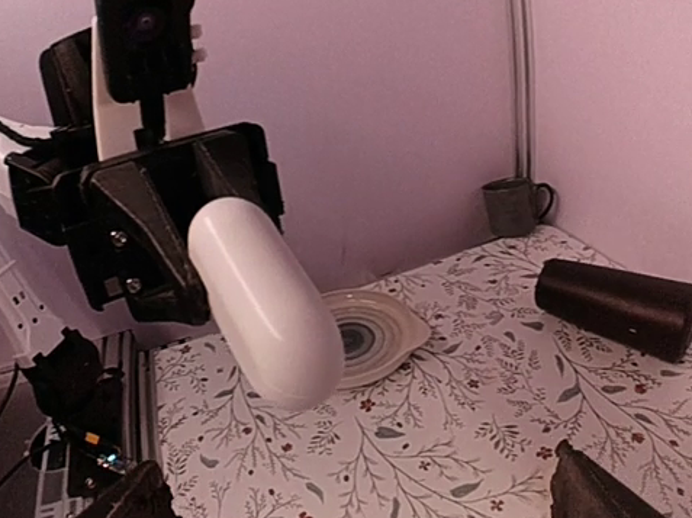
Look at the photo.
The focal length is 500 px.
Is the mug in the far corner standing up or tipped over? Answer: Standing upright
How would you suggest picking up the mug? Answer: Grip it gently by its handle
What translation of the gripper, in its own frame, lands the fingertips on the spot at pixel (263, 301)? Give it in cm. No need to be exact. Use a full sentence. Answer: The hand-frame displacement from the fingertips to the spot at pixel (263, 301) is 2 centimetres to the left, 2 centimetres up and 4 centimetres forward.
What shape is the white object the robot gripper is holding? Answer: It is a smooth cylinder with rounded ends.
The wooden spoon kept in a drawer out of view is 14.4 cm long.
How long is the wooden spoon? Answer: The wooden spoon is 14.4 cm long.
